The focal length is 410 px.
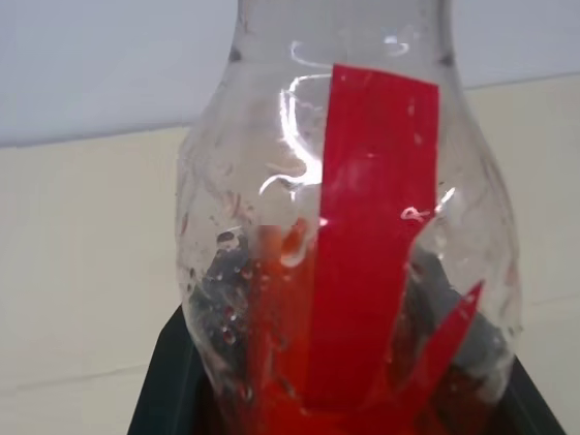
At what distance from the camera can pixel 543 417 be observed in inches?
3.74

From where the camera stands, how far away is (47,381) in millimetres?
224

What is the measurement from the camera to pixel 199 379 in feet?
0.210

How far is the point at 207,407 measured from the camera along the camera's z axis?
0.063 metres

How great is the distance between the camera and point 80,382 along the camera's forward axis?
0.724 feet

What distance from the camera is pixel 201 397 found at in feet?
0.205

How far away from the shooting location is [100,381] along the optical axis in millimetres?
220

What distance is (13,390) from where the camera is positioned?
222 mm
